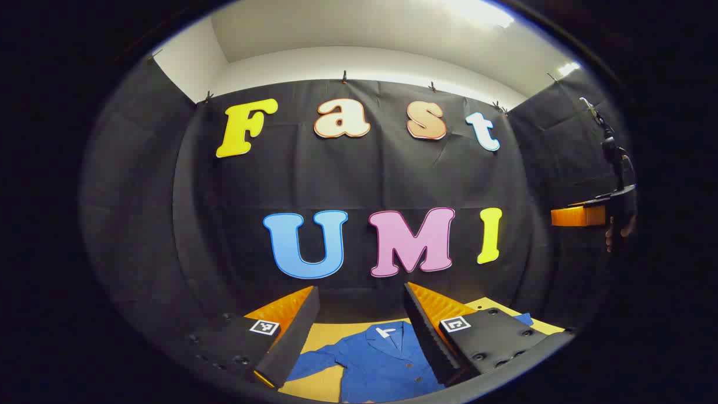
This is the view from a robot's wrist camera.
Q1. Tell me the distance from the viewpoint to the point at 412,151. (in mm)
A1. 705 mm.

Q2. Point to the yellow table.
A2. 335,333

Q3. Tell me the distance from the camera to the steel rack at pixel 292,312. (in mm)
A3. Not visible.

